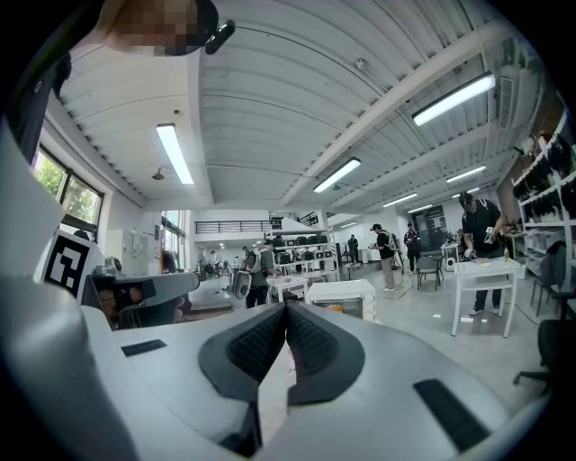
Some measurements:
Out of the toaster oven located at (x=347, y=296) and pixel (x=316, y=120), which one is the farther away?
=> Ranking the toaster oven located at (x=347, y=296) and pixel (x=316, y=120) by depth, the farther comes out as pixel (x=316, y=120).
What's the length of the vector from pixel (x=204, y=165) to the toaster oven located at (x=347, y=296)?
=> The vector from pixel (x=204, y=165) to the toaster oven located at (x=347, y=296) has a length of 239 cm.
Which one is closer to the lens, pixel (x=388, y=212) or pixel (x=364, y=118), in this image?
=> Of pixel (x=388, y=212) and pixel (x=364, y=118), the one in front from the camera's view is pixel (x=364, y=118).
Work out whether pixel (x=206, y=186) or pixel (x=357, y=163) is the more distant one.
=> Between pixel (x=206, y=186) and pixel (x=357, y=163), the object deeper in the scene is pixel (x=206, y=186).
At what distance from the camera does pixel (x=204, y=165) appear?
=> The range from the camera to pixel (x=204, y=165) is 174 cm.
